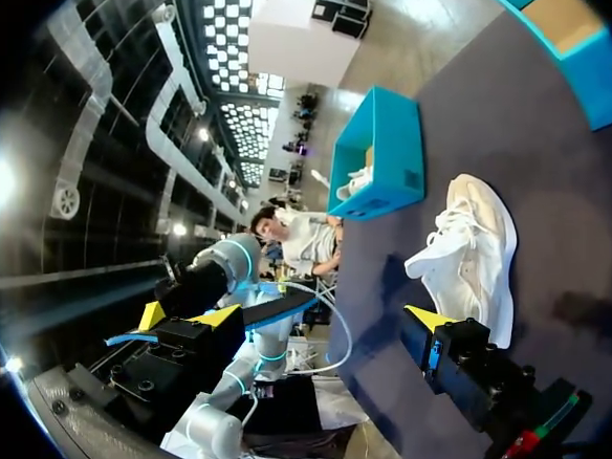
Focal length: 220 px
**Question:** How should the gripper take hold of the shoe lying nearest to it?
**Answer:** Grip it gently, without crushing the upper.

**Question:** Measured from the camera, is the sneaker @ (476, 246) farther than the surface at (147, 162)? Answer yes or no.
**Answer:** no

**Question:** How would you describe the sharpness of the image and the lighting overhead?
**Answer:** The image is somewhat soft, with bright overhead lights glaring against a dark ceiling.

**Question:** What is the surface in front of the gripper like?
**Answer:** It is a flat, dark grey surface that appears to be a tabletop.

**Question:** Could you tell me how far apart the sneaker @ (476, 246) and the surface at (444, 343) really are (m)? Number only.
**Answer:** 0.22

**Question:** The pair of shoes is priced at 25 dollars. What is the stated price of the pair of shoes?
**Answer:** The stated price of the pair of shoes is 25 dollars.

